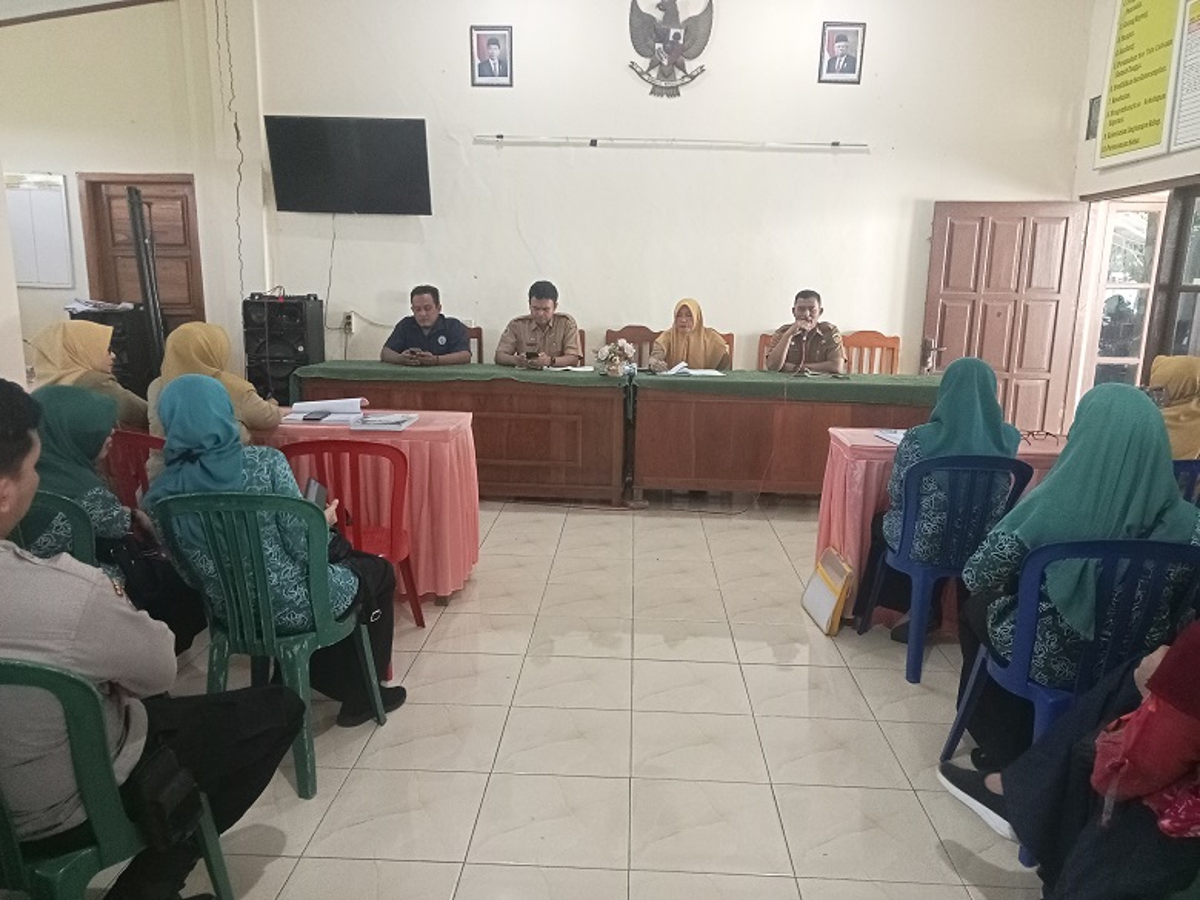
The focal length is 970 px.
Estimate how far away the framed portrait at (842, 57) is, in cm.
669.8
